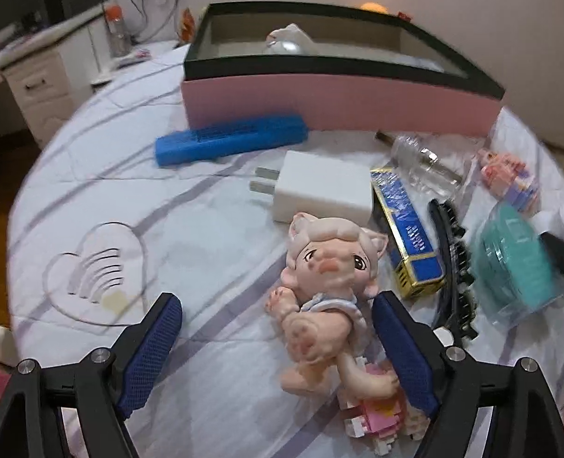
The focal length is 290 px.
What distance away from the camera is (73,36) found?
558mm

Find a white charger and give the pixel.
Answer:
(327, 187)

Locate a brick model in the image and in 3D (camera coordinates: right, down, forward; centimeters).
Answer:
(377, 414), at (3.0, 5.7, 7.1)

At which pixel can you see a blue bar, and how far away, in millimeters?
(228, 139), 149 millimeters

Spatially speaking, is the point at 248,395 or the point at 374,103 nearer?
the point at 248,395

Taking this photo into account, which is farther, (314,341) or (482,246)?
(482,246)

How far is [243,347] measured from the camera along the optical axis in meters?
0.093

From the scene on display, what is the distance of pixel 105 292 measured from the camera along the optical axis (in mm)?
100

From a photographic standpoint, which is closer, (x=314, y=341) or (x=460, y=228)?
(x=314, y=341)

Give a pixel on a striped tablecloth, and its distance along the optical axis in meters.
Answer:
(205, 239), 0.119 meters

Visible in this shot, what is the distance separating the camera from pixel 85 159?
0.479 ft

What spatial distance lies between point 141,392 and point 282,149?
136mm

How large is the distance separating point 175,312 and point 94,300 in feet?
0.132

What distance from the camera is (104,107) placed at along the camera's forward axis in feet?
0.606

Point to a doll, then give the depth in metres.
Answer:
(321, 284), 0.085 metres

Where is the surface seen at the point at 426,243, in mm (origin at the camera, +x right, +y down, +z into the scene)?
(62, 7, 113)

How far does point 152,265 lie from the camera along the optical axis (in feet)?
0.358

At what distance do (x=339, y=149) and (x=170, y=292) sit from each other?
12.1 cm

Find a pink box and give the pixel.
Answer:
(327, 98)

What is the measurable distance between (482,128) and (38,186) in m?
0.337

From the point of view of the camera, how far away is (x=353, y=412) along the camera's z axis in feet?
0.257

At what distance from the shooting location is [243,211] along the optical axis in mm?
129

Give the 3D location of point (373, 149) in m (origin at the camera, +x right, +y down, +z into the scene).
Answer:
(0.057, -0.049, 0.166)
